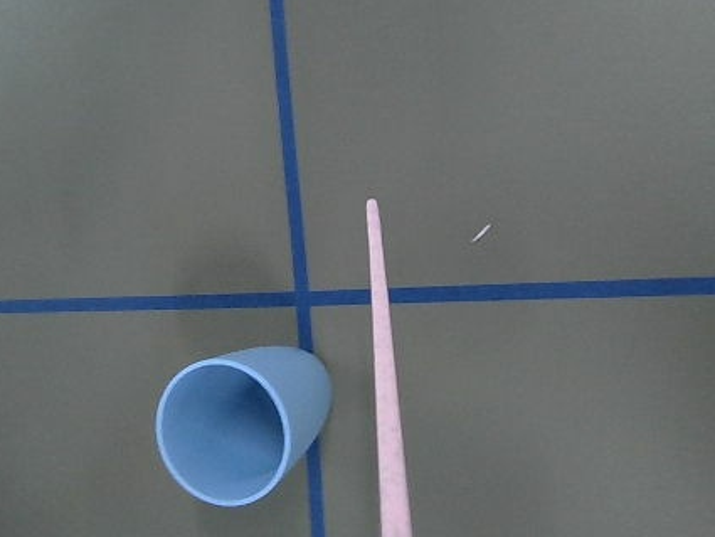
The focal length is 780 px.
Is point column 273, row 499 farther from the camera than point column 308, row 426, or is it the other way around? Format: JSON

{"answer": "point column 273, row 499"}

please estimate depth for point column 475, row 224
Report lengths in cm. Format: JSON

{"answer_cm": 47.5}

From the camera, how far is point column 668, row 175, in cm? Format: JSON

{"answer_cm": 43.8}

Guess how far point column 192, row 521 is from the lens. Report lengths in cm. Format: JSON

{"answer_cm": 55.2}

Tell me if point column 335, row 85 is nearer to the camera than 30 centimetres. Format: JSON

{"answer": false}

